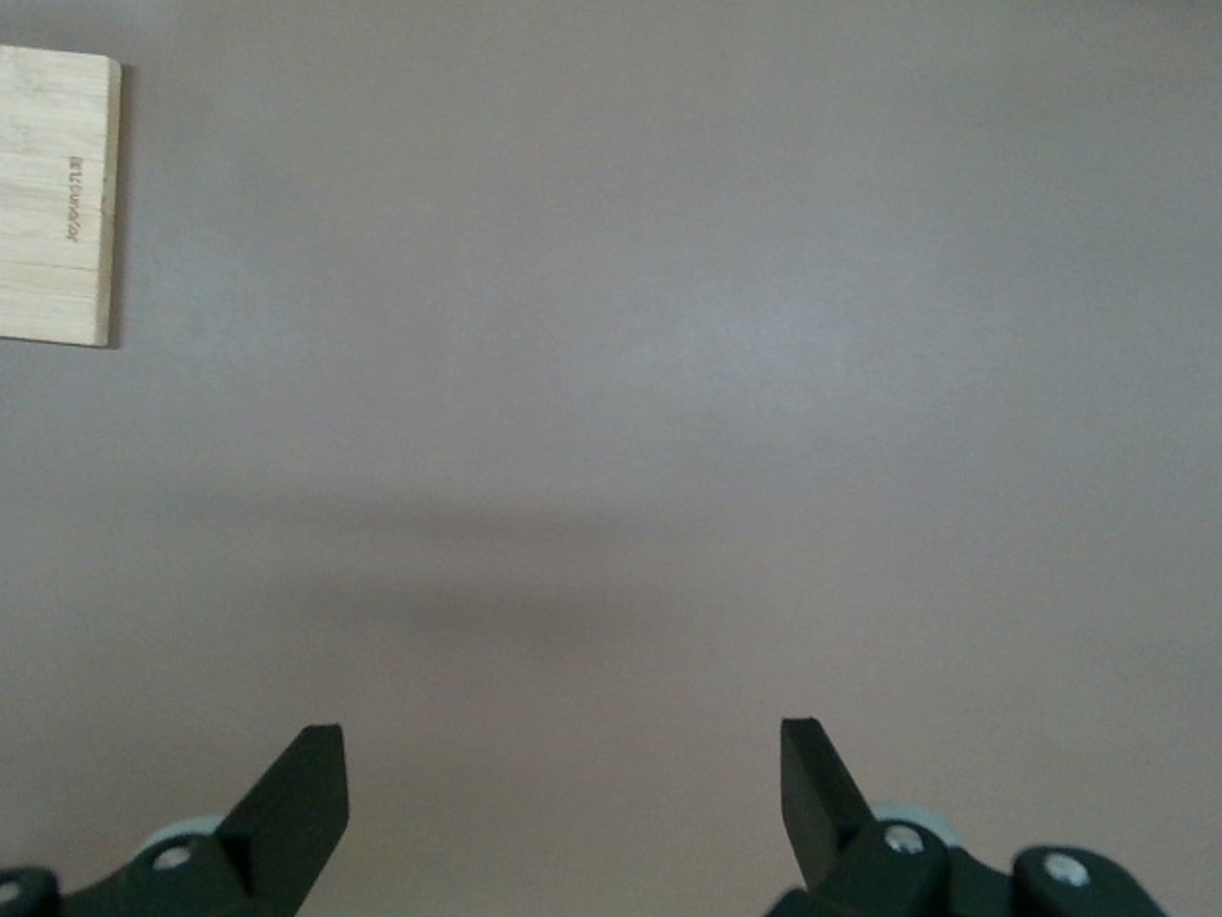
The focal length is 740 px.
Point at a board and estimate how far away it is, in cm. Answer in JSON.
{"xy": [58, 94], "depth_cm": 61.3}
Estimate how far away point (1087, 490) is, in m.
0.61
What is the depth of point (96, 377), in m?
0.64
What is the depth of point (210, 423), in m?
0.64
